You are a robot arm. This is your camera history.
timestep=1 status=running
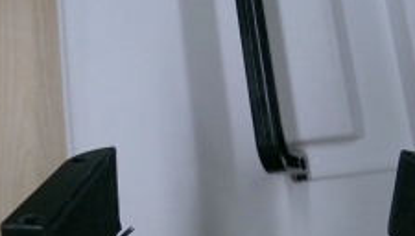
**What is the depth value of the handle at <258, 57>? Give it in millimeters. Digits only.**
157

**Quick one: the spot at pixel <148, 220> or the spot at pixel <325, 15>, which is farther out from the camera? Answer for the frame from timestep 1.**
spot at pixel <325, 15>

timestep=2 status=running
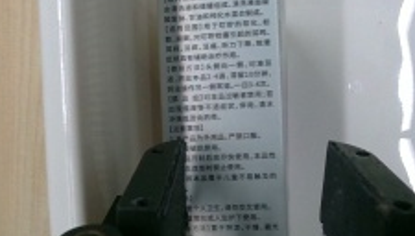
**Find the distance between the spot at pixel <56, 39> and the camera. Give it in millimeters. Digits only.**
80

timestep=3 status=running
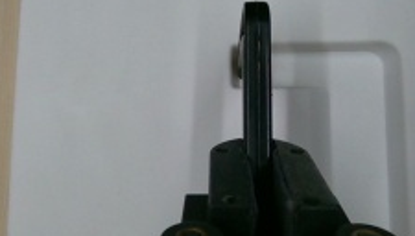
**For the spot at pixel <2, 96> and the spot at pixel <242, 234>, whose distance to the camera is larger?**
spot at pixel <2, 96>

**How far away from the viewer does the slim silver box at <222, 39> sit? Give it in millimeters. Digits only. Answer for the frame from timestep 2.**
100

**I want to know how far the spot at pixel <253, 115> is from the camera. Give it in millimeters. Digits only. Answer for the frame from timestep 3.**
94

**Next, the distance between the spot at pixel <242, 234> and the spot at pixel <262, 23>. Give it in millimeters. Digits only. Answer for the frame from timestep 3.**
49

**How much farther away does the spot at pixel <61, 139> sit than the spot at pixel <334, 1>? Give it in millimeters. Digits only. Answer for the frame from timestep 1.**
119

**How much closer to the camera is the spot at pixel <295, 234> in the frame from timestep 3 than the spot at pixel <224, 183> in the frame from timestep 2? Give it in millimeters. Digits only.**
25

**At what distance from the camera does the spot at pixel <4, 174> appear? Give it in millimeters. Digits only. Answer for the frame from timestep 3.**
295

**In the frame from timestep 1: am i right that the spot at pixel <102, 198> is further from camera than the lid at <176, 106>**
Nope.

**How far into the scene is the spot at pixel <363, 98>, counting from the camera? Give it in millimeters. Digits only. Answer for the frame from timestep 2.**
198

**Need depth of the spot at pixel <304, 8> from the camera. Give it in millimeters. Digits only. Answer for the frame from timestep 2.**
202

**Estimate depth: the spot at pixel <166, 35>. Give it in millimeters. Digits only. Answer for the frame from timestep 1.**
168

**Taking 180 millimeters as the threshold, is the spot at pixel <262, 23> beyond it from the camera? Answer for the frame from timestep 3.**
Nope.

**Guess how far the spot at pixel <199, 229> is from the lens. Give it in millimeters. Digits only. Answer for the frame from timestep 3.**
72

